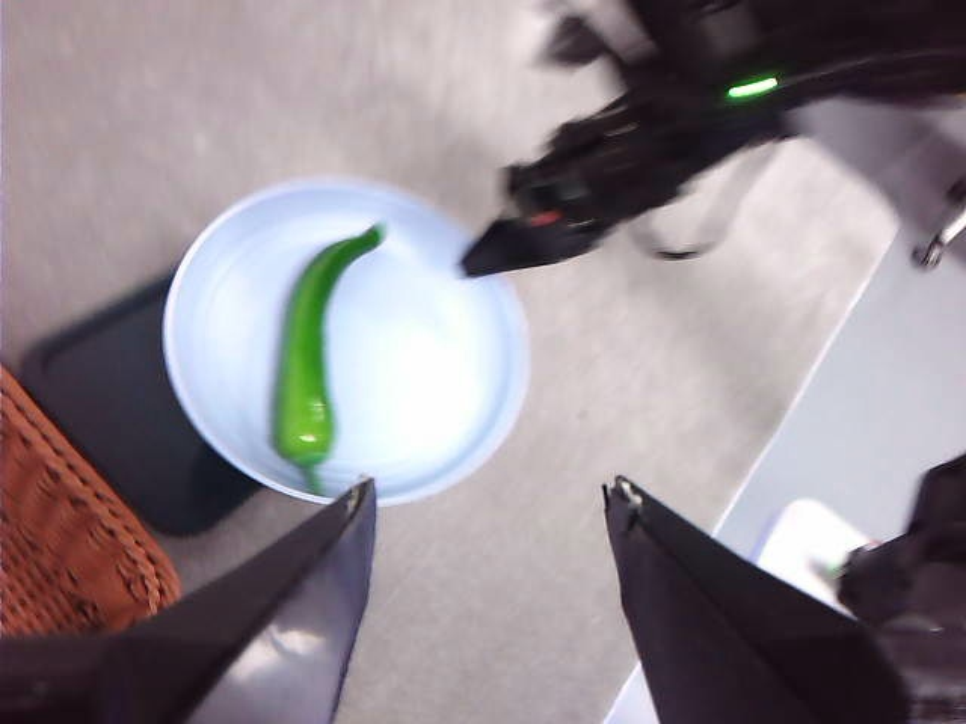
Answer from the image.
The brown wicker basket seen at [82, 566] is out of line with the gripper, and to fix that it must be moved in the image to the right.
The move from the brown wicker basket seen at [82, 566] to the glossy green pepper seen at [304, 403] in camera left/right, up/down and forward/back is 10 cm to the right, 8 cm up and 5 cm forward.
